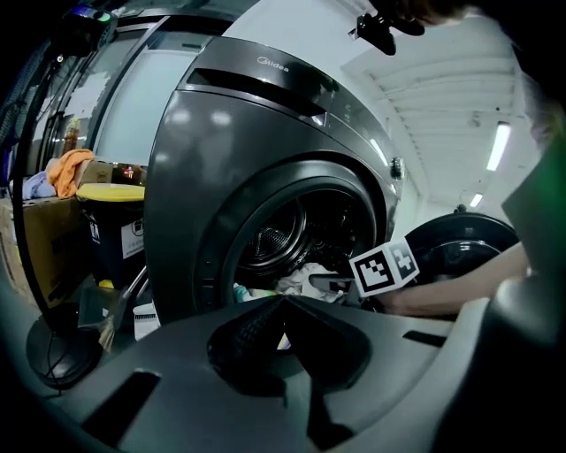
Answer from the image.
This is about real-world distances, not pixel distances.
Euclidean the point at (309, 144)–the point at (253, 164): 8.0 cm
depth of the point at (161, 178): 10.9 cm
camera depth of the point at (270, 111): 12.9 cm
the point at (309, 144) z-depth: 15.8 cm
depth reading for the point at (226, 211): 15.0 cm
